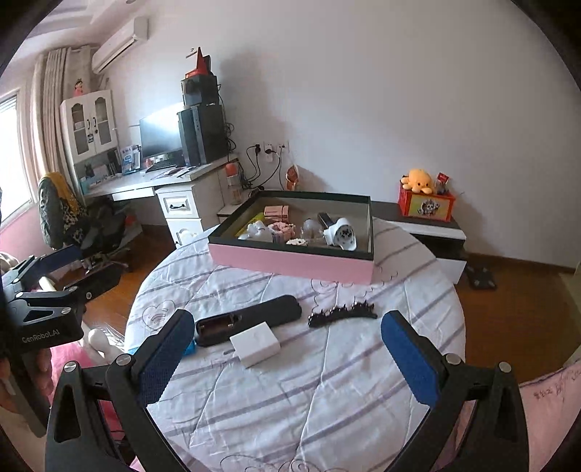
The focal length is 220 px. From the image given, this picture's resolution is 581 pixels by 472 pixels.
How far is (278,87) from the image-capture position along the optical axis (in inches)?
44.60

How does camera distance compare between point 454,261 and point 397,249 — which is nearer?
point 397,249

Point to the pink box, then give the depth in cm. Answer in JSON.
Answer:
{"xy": [294, 261], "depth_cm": 34.4}

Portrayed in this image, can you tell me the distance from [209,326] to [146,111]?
6.876 ft

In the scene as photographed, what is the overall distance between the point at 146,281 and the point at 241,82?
1402 mm

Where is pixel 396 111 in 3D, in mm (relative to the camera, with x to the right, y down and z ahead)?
(653, -811, 1018)

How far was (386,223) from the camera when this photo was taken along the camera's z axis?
474 mm

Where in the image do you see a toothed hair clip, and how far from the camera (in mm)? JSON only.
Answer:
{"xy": [343, 311], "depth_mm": 281}

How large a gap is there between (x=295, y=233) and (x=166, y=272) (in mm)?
273

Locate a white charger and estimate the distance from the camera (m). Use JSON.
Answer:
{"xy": [256, 344], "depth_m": 0.237}

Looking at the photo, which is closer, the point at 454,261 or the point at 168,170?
the point at 454,261

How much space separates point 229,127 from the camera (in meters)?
1.361

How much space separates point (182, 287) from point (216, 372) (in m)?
0.179

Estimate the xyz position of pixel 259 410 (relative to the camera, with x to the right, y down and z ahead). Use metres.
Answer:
(-0.027, 0.163, 0.183)

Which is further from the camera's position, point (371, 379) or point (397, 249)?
point (397, 249)

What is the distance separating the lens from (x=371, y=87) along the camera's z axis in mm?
986

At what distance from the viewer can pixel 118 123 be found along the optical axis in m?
1.547

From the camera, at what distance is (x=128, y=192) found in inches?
47.71

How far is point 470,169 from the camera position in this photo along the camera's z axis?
3.349 ft

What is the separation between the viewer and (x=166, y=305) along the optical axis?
31.5 cm
